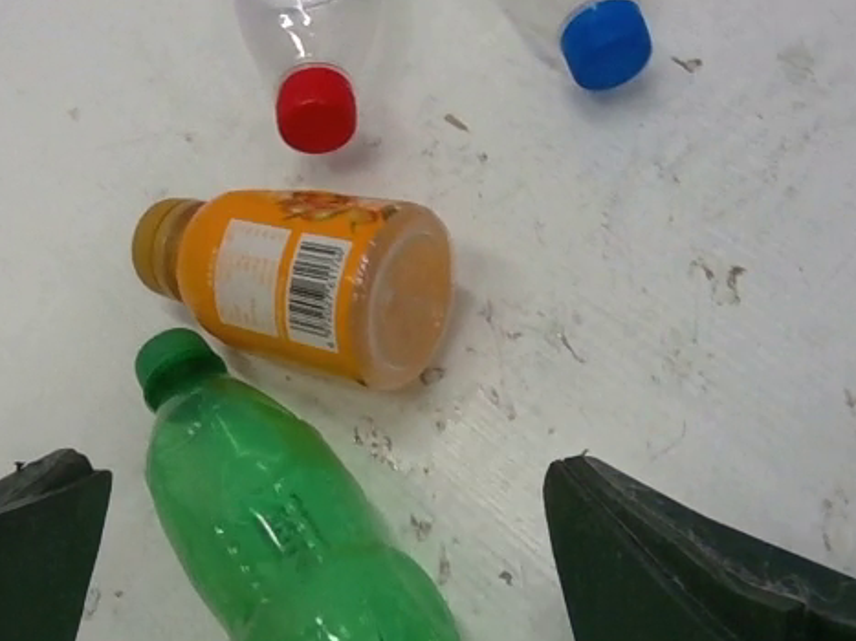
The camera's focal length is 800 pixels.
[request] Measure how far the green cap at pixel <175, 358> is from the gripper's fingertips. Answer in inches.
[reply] 5.9 in
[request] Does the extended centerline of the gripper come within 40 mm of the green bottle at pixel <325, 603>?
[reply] No
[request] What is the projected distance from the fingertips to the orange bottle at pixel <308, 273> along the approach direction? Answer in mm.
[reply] 99 mm
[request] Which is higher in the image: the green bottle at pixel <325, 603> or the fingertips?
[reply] The fingertips
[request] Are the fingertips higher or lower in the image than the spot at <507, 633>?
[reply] Higher
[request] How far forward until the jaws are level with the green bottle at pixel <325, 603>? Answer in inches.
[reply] 0.3 in
